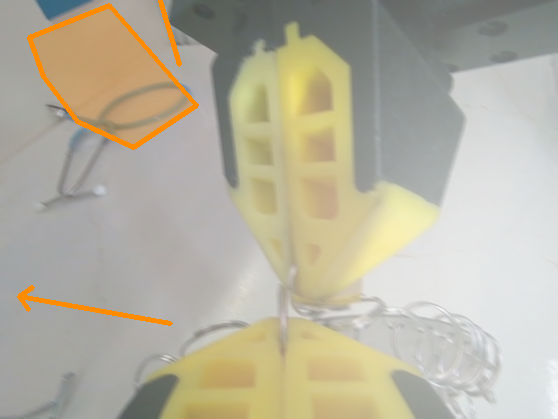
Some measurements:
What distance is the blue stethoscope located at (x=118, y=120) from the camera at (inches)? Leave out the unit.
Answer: 21.4
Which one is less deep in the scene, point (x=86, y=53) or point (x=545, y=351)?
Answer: point (x=545, y=351)
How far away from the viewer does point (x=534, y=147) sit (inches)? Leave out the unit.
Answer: 13.2
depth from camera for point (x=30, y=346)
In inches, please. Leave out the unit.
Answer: 11.0
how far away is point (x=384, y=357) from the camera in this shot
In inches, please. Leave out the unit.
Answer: 2.7
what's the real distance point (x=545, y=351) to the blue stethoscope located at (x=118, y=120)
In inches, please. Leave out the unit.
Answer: 23.1
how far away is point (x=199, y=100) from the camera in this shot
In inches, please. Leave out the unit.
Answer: 21.4
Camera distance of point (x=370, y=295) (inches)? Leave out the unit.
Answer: 10.2
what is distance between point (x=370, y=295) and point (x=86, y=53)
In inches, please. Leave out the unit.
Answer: 26.8
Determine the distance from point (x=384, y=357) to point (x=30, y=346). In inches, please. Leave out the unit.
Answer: 12.6
